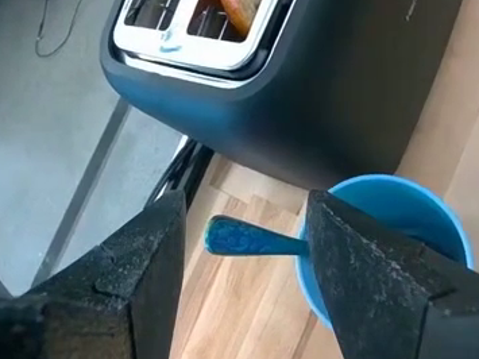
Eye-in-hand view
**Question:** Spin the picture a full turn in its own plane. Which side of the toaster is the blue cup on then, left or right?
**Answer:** right

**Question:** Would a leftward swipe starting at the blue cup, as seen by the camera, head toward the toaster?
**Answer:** yes

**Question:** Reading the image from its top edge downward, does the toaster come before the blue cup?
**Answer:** yes

